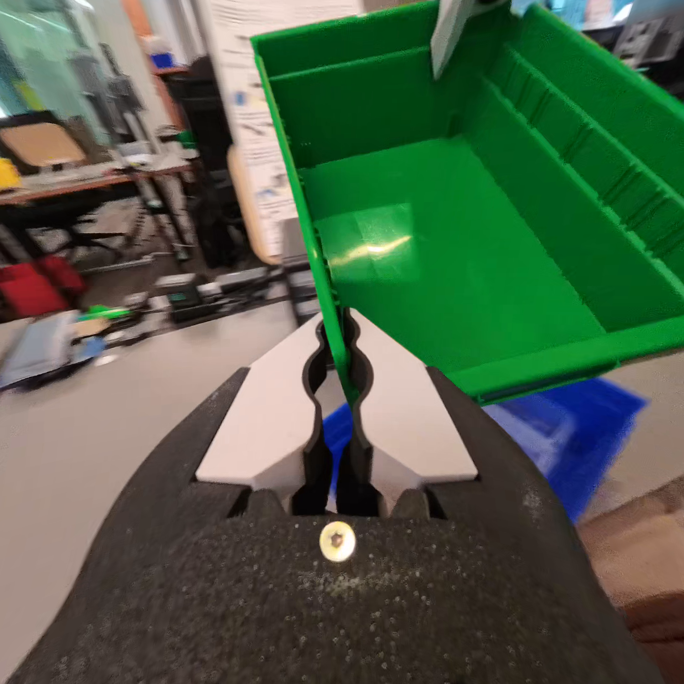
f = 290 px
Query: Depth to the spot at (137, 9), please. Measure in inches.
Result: 126.2 inches
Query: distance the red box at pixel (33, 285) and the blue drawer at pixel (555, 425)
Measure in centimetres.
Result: 281.7 centimetres
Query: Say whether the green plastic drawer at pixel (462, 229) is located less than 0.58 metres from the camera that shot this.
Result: Yes
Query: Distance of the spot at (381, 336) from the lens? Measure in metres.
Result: 0.112 metres
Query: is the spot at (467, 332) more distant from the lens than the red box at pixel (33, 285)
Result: No
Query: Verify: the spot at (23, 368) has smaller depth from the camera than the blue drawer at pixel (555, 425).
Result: No
